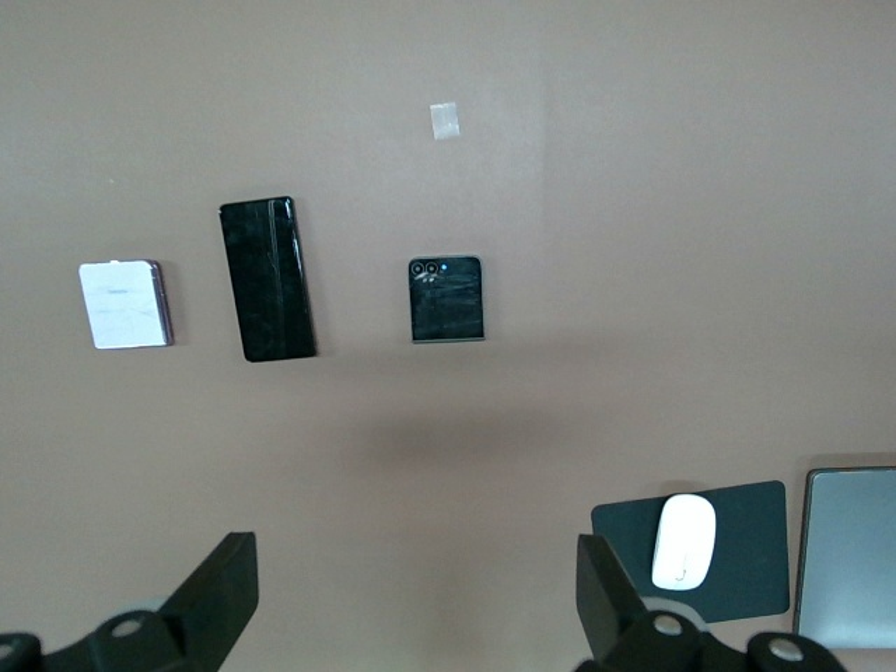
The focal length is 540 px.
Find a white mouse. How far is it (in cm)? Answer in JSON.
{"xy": [685, 542], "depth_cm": 56.2}
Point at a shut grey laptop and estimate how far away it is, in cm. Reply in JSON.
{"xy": [851, 553], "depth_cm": 57.4}
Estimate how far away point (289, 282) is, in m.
0.527
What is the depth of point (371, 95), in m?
0.498
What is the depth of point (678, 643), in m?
0.098
